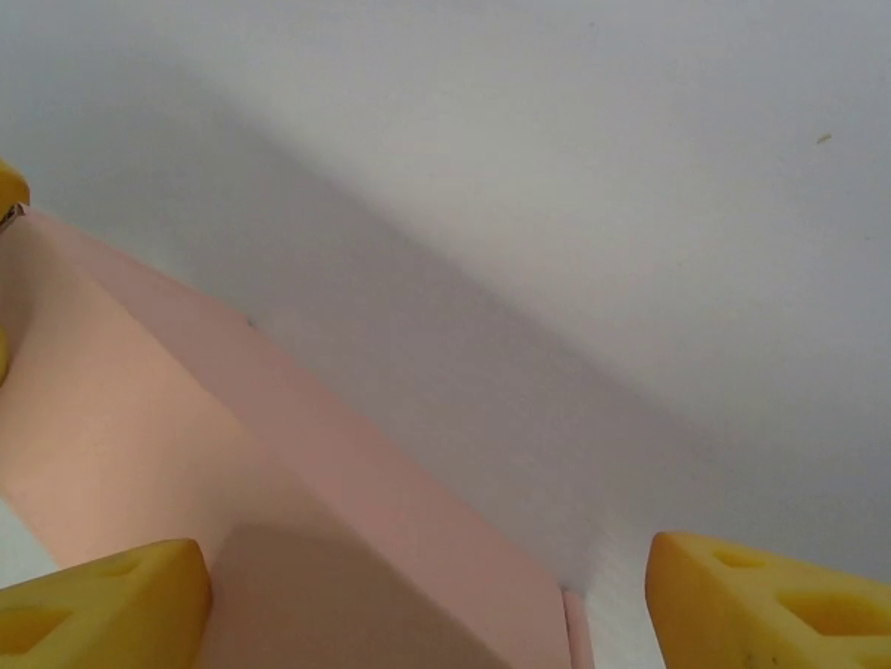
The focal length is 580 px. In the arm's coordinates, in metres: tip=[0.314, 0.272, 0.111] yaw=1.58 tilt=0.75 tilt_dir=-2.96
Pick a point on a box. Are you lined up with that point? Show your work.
Box: pixel (116, 419)
Going straight down, the gripper lands at: (423, 563)
Error right in the picture ≈ -0.059 m
Error up in the picture ≈ 0.025 m
Picture right, in the arm's axes = (cos(yaw), sin(yaw)) = (cos(1.58), sin(1.58)) = (-0.009, 1.000)
Picture up, in the arm's axes = (-sin(yaw), cos(yaw)) = (-1.000, -0.009)
Move = error right · picture right + error up · picture up = -0.059 · (-0.009, 1.000) + 0.025 · (-1.000, -0.009) = (-0.024, -0.059) m
New position = tip + move = (0.314, 0.272) + (-0.024, -0.059) = (0.290, 0.213) m
Length of the move = √((-0.024)² + (-0.059)²) = 0.064 m
Lined up (within 0.02 m)? 0.064 ≥ 0.02, so no
